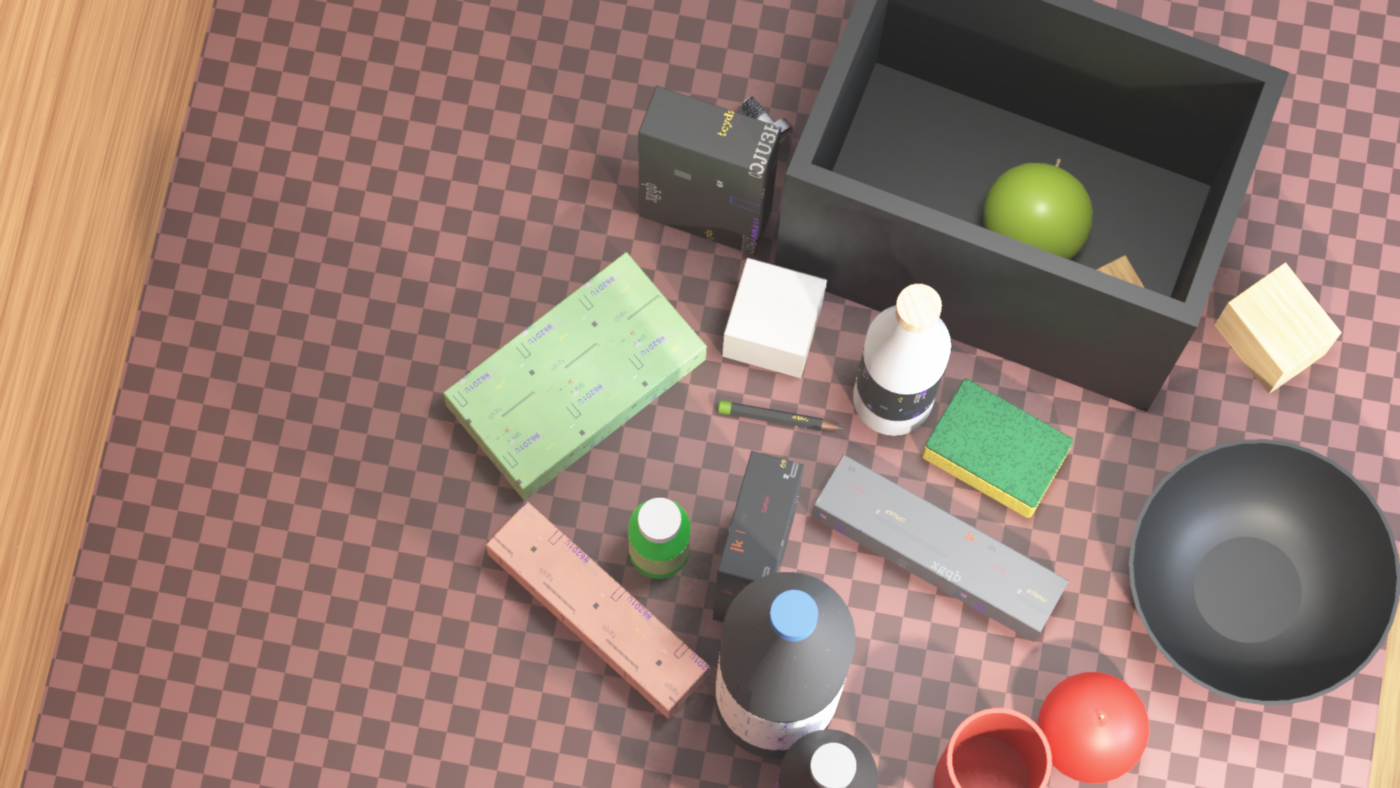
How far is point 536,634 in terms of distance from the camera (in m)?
2.26

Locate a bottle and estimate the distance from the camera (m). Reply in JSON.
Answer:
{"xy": [902, 363], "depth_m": 2.151}

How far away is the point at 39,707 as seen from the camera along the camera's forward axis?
88.11 inches

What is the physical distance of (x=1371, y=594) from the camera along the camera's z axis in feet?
7.34

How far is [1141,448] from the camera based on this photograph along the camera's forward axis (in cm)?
230.4

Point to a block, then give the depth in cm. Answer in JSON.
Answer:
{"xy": [773, 317], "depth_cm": 226.3}

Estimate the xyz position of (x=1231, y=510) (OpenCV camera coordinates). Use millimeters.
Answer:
(393, 86, 2280)

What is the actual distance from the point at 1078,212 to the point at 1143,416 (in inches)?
6.45

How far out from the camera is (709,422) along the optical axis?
2.30m

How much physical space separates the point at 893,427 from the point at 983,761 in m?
0.25

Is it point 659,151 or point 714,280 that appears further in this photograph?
point 714,280

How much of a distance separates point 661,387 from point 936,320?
277mm

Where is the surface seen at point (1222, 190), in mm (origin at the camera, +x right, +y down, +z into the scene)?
(368, -143, 2171)

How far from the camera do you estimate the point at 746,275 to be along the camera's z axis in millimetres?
2272

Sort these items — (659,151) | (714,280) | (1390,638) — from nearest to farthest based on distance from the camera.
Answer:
(659,151) → (714,280) → (1390,638)

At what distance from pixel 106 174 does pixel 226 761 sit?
0.43 metres

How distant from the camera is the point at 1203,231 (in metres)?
2.22

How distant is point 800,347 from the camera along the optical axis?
2258 mm

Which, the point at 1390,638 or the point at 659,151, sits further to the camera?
the point at 1390,638
